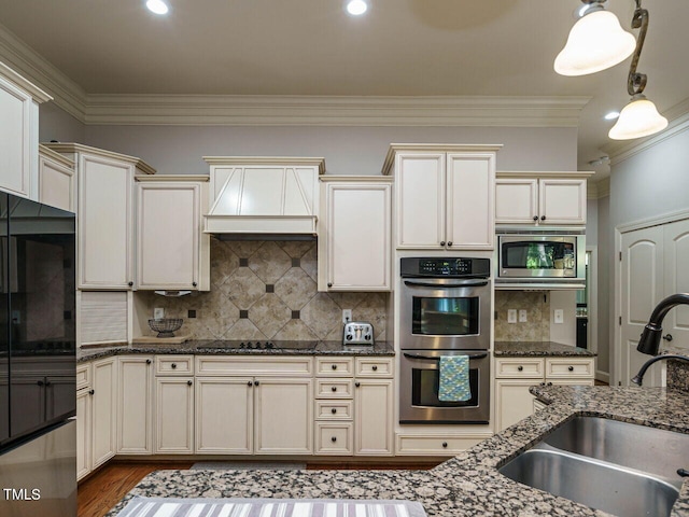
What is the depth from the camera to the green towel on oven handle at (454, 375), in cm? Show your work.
Opposite edges: (454, 355), (454, 402)
True size across the view ≈ 34.6 cm
Size in pixels = 402 - 355 = 47 px
Focal length ≈ 390 px
Distance from the camera = focal length · true size / size in pixels = 390 · 34.6 / 47 = 287.1 cm
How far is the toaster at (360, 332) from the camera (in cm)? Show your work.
Opposite edges: (342, 333), (373, 333)
True size across the view ≈ 25.4 cm
Size in pixels = 373 - 342 = 31 px
Distance from the camera = focal length · true size / size in pixels = 390 · 25.4 / 31 = 319.5 cm
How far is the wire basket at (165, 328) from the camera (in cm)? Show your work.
Opposite edges: (148, 324), (183, 324)
True size across the view ≈ 30.1 cm
Size in pixels = 183 - 148 = 35 px
Distance from the camera = focal length · true size / size in pixels = 390 · 30.1 / 35 = 335.4 cm
